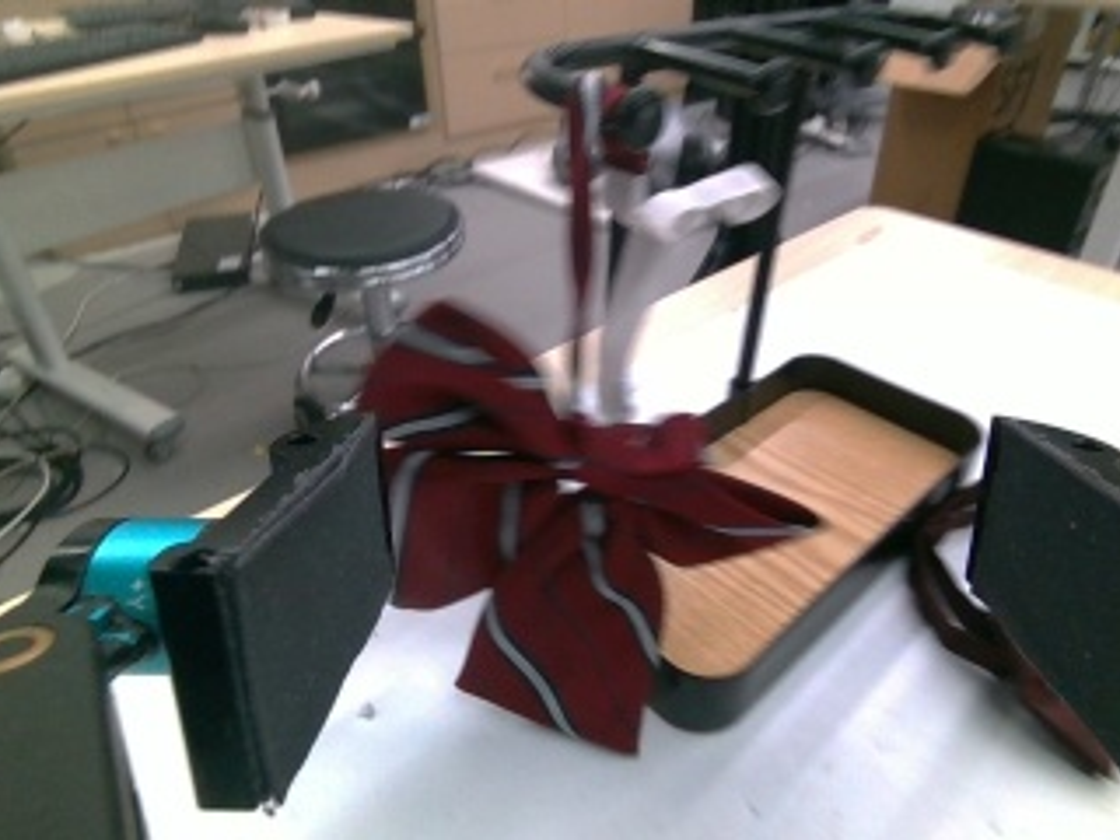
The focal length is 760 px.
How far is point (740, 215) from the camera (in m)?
0.222
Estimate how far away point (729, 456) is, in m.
0.352
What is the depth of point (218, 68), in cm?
116.5
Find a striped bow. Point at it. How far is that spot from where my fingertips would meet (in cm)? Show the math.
Where the fingertips would meet: at (670, 470), depth: about 11.4 cm
Striped bow: at (540, 498), depth: about 21.6 cm
Ahead = object depth - fingertip depth = 21.6 - 11.4 = 10.2 cm
Right of the fingertips: about -2.8 cm
Down from the fingertips: about 1.5 cm
Total distance = sqrt(ahead^2 + right^2 + down^2) = sqrt(10.2^2 + (-2.8)^2 + 1.5^2) = 10.7 cm
